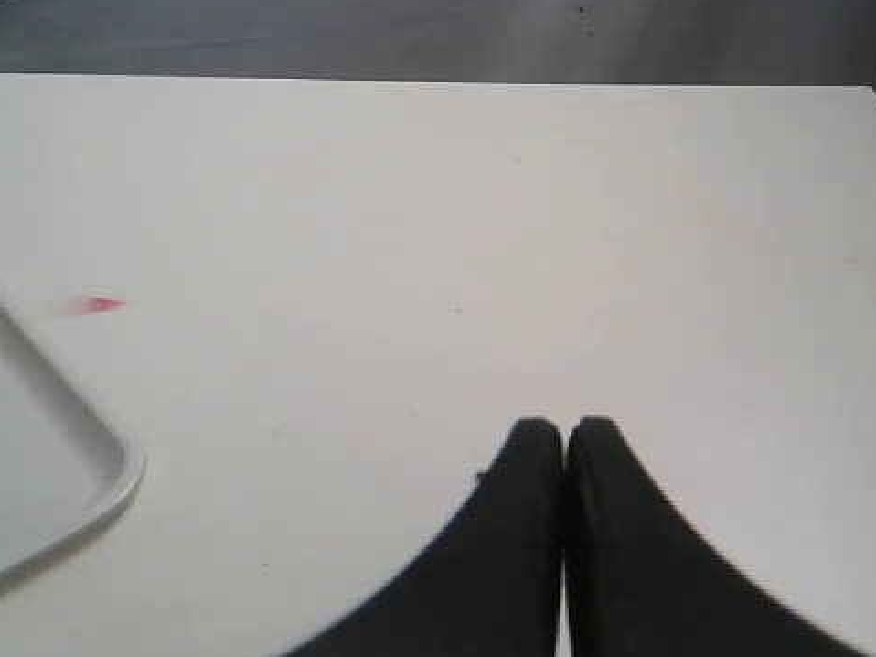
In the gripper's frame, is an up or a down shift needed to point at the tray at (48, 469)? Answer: Down.
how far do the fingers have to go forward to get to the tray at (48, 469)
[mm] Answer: 228 mm.
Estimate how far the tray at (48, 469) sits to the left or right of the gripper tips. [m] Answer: Left 0.206 m.
